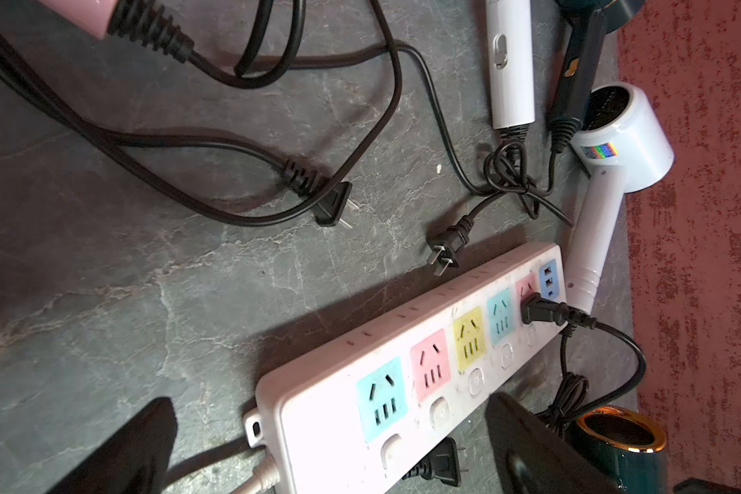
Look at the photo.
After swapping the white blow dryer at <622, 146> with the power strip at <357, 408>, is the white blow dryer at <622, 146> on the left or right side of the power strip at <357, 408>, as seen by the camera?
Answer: Left
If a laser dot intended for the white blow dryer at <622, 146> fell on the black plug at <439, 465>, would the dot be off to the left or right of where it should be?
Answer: Left
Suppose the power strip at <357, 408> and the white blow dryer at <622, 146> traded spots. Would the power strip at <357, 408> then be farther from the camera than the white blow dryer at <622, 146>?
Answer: Yes
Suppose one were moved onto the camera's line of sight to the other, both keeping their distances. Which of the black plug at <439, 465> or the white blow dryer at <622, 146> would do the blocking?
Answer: The black plug
